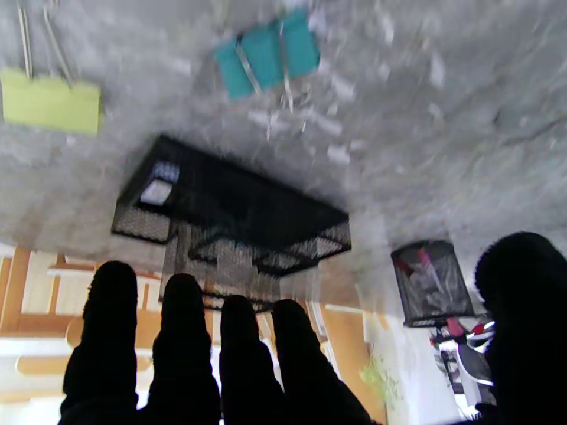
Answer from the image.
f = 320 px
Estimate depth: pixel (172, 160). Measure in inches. 9.2 in.
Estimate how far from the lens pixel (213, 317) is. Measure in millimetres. 517 mm.
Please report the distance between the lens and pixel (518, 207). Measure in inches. 14.1 in.
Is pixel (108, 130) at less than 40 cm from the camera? Yes.
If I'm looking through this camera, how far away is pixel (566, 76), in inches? 8.0 in.
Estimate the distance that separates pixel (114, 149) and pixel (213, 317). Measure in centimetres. 35.6 cm.
